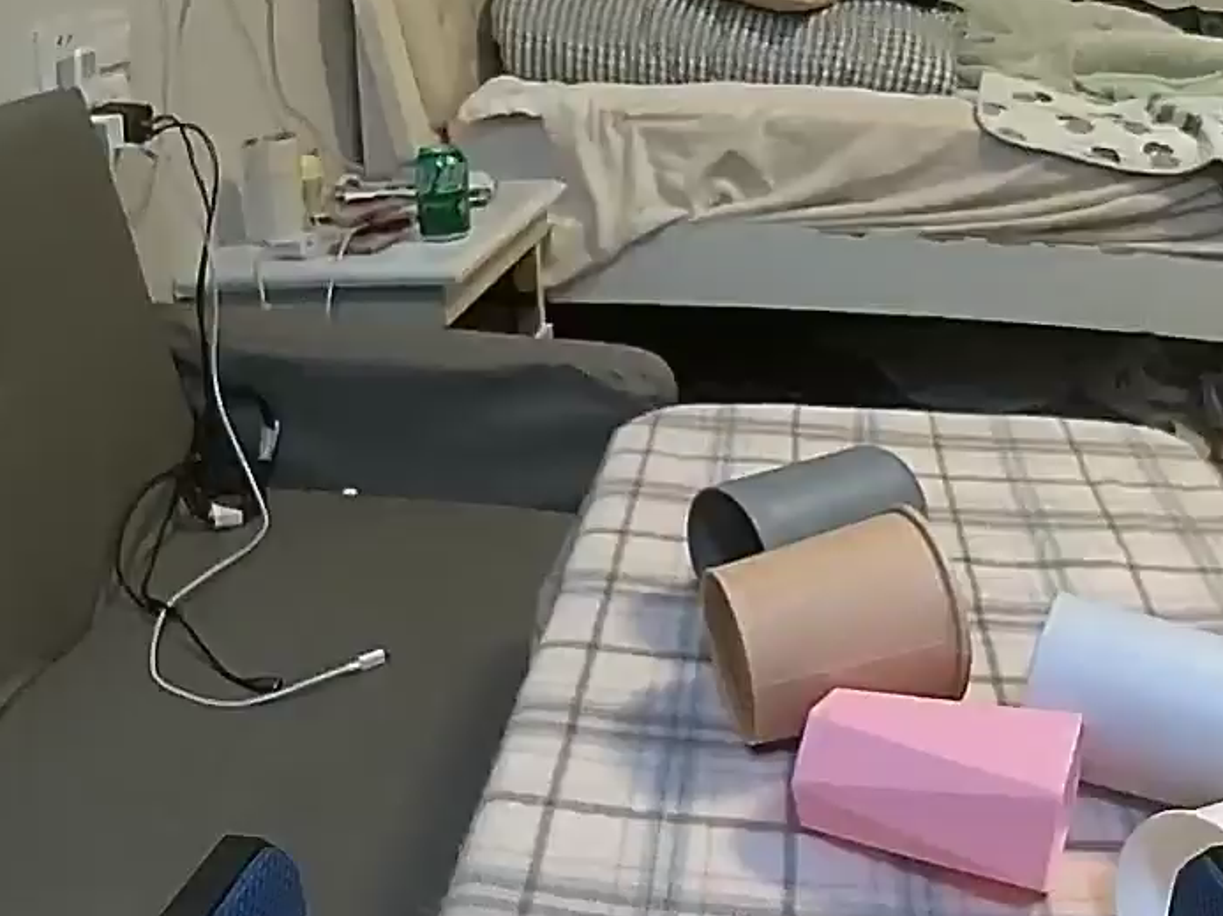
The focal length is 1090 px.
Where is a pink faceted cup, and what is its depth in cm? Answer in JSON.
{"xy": [936, 780], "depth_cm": 35.7}
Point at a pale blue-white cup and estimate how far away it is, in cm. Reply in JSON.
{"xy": [1158, 698], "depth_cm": 37.9}
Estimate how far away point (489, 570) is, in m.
0.94
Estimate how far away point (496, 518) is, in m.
1.02
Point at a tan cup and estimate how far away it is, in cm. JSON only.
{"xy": [833, 622], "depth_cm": 41.5}
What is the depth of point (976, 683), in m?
0.48
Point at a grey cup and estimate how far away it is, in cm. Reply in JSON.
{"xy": [796, 502], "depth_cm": 49.6}
